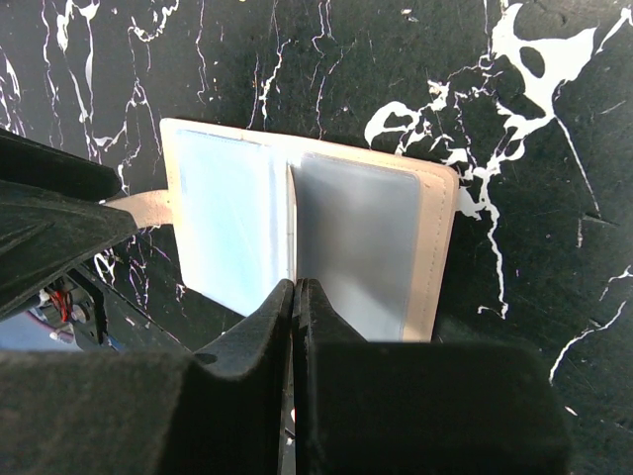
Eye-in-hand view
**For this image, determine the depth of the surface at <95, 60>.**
22.3 cm

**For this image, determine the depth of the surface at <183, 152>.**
20.4 cm

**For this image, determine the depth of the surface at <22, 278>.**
15.9 cm

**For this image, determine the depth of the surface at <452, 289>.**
15.4 cm

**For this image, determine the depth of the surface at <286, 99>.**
16.4 cm

